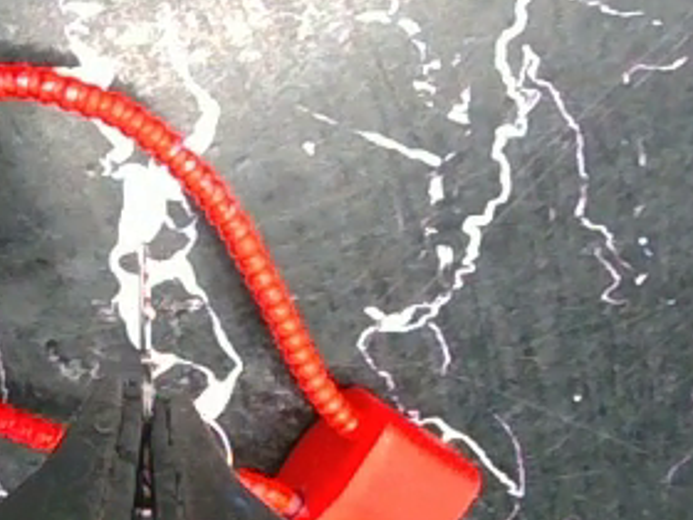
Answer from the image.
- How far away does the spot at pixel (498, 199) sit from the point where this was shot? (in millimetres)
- 214 mm
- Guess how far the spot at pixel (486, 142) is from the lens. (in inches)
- 8.2 in
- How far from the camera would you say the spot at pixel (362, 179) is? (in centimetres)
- 20.0 cm
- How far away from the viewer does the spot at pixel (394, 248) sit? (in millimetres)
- 209 mm
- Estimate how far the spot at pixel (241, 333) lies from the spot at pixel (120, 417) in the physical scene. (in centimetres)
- 7.3 cm
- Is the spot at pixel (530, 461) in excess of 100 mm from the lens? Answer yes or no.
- yes
